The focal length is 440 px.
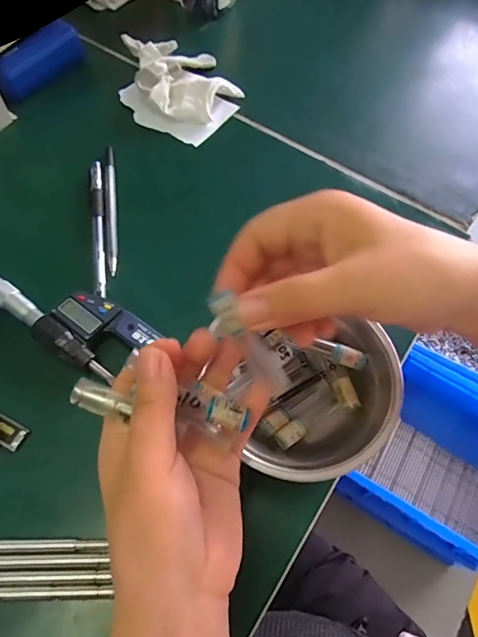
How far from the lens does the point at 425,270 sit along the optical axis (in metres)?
0.19

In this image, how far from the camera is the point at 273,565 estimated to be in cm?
28.1

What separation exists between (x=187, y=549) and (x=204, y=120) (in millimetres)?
389

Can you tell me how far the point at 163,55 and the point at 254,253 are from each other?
348mm

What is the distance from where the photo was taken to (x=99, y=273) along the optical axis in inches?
14.05

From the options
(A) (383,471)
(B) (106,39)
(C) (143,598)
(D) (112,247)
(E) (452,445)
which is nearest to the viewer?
(C) (143,598)

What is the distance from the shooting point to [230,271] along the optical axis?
0.701 ft

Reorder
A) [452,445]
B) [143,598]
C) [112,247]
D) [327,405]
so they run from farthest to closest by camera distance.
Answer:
[452,445] → [112,247] → [327,405] → [143,598]

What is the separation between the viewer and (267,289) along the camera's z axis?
0.631 feet

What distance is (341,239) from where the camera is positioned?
195mm

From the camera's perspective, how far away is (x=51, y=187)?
0.42m

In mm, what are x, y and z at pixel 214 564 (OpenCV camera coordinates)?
(-10, 105, 187)

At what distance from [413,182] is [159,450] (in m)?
0.37

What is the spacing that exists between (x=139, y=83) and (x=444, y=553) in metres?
0.92

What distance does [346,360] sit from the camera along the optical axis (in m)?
0.30

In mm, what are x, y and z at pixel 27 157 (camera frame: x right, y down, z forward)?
(-207, -158, 430)

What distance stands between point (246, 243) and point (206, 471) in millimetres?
115

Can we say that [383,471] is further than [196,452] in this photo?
Yes

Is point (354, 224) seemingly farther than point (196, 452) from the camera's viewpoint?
No

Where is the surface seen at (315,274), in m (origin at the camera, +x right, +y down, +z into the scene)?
(0.032, -0.018, 0.184)

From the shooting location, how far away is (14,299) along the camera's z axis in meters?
0.33

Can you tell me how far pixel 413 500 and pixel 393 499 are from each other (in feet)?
0.30

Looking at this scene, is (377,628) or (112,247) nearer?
(112,247)
